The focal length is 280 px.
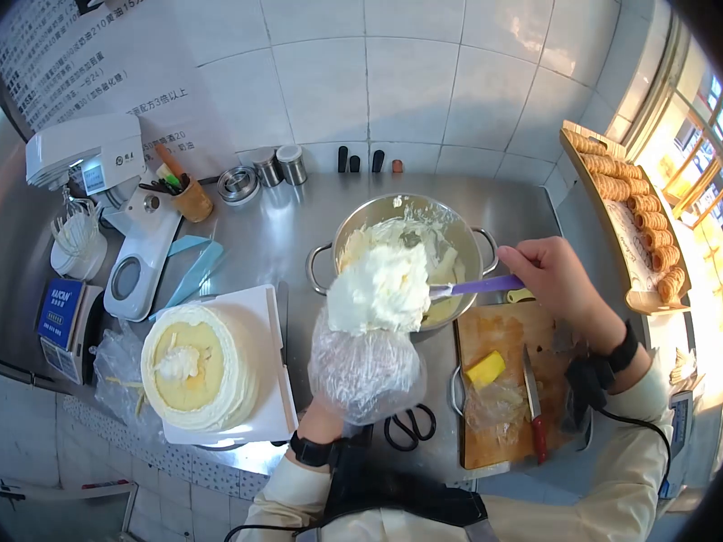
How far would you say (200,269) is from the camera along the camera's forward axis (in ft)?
2.014

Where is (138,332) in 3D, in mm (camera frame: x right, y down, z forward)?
(-596, 166, 554)

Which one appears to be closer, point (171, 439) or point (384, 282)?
point (384, 282)

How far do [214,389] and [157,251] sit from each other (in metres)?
0.531

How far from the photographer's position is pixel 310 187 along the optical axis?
792 millimetres

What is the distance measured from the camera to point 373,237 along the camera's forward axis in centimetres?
54.3

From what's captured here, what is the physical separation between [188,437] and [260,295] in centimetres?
30.2

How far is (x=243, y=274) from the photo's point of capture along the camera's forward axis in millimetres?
1005

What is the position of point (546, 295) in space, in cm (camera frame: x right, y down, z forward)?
(18.2, 2.3, 22.7)

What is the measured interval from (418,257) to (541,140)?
0.699 m

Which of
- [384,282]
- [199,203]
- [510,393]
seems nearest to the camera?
[384,282]

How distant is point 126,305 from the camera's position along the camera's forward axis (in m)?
0.559

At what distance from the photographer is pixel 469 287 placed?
0.257 m

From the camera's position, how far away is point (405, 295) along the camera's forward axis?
8.40 inches

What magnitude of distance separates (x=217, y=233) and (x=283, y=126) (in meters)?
0.436

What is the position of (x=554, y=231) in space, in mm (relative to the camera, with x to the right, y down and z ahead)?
(631, -129, 741)

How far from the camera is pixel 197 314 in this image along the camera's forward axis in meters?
0.370

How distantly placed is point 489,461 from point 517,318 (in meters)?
0.322

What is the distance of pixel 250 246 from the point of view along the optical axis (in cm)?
92.6

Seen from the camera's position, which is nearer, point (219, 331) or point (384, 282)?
point (384, 282)

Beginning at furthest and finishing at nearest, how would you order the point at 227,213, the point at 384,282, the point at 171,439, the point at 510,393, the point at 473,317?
the point at 227,213, the point at 473,317, the point at 510,393, the point at 171,439, the point at 384,282

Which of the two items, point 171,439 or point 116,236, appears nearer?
point 171,439

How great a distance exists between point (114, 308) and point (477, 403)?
960mm
